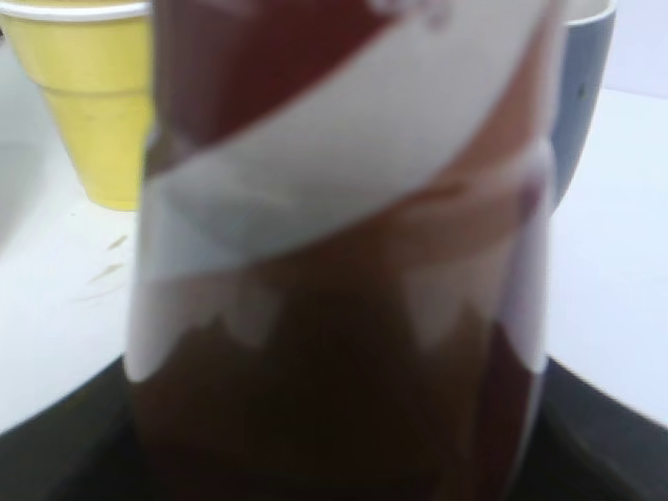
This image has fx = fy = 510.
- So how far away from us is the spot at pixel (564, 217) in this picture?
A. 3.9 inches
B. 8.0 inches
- B.
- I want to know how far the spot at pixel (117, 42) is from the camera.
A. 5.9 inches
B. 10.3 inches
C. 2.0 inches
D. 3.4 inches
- A.
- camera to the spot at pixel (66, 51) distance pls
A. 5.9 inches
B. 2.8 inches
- A.
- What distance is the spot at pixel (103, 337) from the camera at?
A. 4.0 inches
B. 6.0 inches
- B.
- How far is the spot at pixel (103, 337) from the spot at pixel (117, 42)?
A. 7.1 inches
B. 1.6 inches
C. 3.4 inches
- C.
